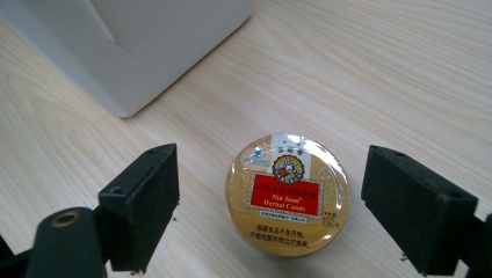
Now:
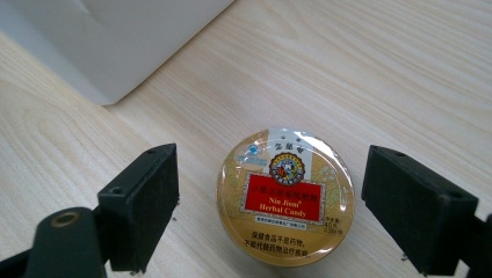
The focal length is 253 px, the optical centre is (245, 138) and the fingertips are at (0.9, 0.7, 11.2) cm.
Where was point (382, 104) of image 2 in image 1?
[377, 113]
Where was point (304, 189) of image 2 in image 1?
[304, 187]
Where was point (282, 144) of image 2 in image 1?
[284, 147]
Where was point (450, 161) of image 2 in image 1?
[443, 164]
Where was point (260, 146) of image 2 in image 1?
[264, 149]
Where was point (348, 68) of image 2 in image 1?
[345, 81]
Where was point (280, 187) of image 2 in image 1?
[282, 185]
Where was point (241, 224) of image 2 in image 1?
[247, 218]
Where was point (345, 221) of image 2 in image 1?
[341, 216]
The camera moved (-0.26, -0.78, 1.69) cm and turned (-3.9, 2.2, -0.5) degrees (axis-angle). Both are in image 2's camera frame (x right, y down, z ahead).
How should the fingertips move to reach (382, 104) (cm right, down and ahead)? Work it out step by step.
Same point in image 1: (377, 113)
Lens distortion: small
With the camera's turn undone = (377, 113) rotated by (3.9, -2.2, 0.5) degrees = (366, 97)
Disparity in x = 366 - 382 = -16 px
Pixels from centre = 366 - 245 = 121 px
Depth = (focal length * move right - pixels from centre * move ahead) / disparity = (253 * (-0.26) - 121 * 1.69) / (-16) = (-65.78 - 204.49) / (-16) = -270.27 / (-16) = 16.9 cm
Right of the camera = (x - centre x) * depth / focal length = (382 - 245) * 16.9 / 253 = 9.2 cm
Down from the camera = (y - centre y) * depth / focal length = (104 - 138) * 16.9 / 253 = -2.3 cm
Offset = (right, down, depth) - fingertips = (9.2, -2.3, 16.9) - (0.9, 0.7, 11.2) = (8.3, -3.0, 5.7) cm
Is that point where the fingertips would close? no
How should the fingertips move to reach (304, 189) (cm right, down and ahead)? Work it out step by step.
Same point in image 1: (304, 187)
Lens distortion: small
With the camera's turn undone = (304, 187) rotated by (3.9, -2.2, 0.5) degrees = (293, 169)
Disparity in y = 169 - 189 = -20 px
Pixels from centre = 169 - 138 = 31 px
Depth = (focal length * move down - pixels from centre * move ahead) / disparity = (253 * (-0.78) - 31 * 1.69) / (-20) = (-197.34 - 52.39) / (-20) = -249.73 / (-20) = 12.5 cm
Right of the camera = (x - centre x) * depth / focal length = (304 - 245) * 12.5 / 253 = 2.9 cm
Down from the camera = (y - centre y) * depth / focal length = (189 - 138) * 12.5 / 253 = 2.5 cm
Offset = (right, down, depth) - fingertips = (2.9, 2.5, 12.5) - (0.9, 0.7, 11.2) = (2.0, 1.8, 1.3) cm
Is that point where the fingertips would close? no
